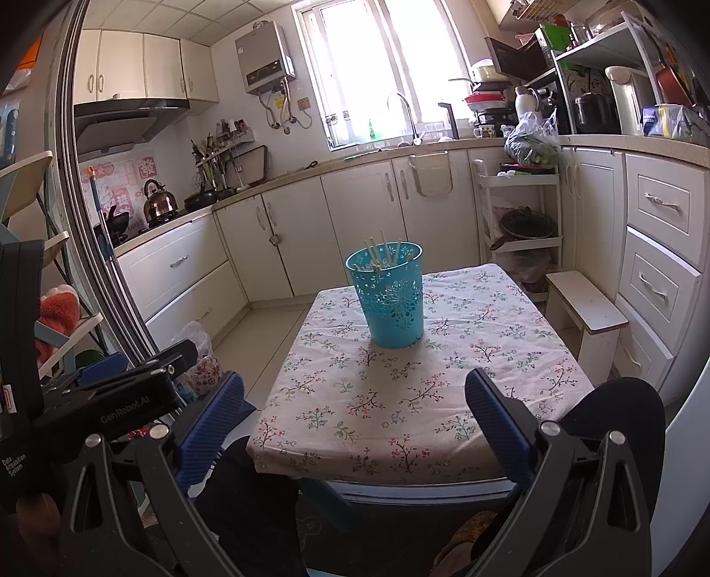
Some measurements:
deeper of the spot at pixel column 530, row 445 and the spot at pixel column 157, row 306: spot at pixel column 157, row 306
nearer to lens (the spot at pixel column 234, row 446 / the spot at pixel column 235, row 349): spot at pixel column 234, row 446
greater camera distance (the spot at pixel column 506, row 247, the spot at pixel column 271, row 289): spot at pixel column 271, row 289
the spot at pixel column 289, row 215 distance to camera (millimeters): 1411
